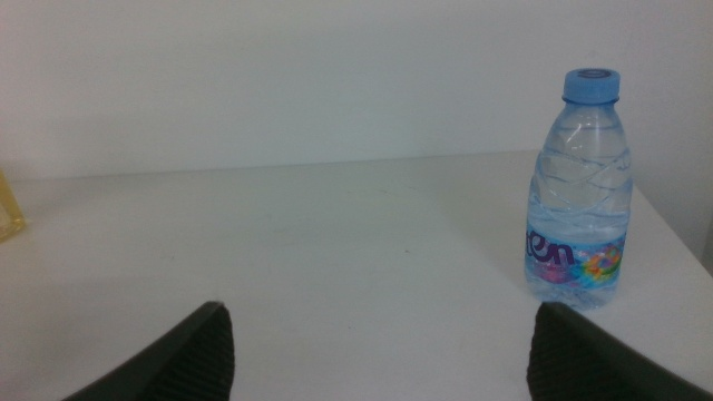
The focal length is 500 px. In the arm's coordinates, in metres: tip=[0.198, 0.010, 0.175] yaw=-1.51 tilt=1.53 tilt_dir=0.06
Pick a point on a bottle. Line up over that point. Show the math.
Bottle: at (580, 184)
Going straight down, the gripper lands: below the image
Offset right in the image ~ 0.128 m
Offset up in the image ~ 0.201 m
Image right, in the arm's axes = (cos(yaw), sin(yaw)) = (cos(-1.51), sin(-1.51)) = (0.061, -0.998)
Image up, in the arm's axes = (-sin(yaw), cos(yaw)) = (0.998, 0.061)
Move = offset right * image right + offset up * image up = 0.128 * (0.061, -0.998) + 0.201 * (0.998, 0.061) = (0.208, -0.115) m
Target = tip + move = (0.198, 0.010) + (0.208, -0.115) = (0.406, -0.105) m
Distance to move = sqrt(0.208**2 + (-0.115)**2) = 0.238 m
Lined up to begin with (within 0.02 m)? 0.238 >= 0.02, so no
